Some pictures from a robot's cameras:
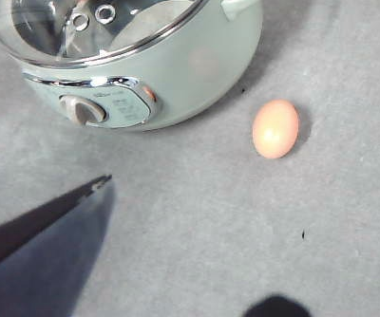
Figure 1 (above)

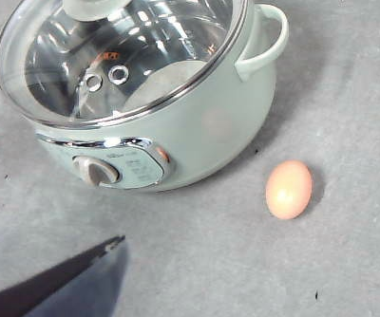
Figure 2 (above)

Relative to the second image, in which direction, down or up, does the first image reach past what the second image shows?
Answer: Down
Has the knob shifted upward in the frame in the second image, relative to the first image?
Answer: No
